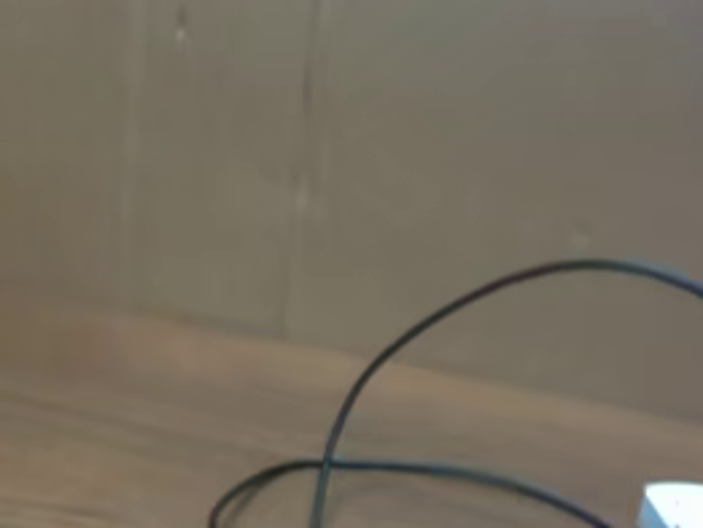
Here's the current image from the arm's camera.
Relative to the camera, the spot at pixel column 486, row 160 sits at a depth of 24.6 inches.
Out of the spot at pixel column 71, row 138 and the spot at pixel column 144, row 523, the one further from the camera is the spot at pixel column 71, row 138.
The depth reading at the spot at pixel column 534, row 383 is 26.1 inches.
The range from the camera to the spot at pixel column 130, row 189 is 26.7 inches.
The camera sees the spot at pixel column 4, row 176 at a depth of 27.4 inches.
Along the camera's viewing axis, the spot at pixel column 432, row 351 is 26.4 inches out.
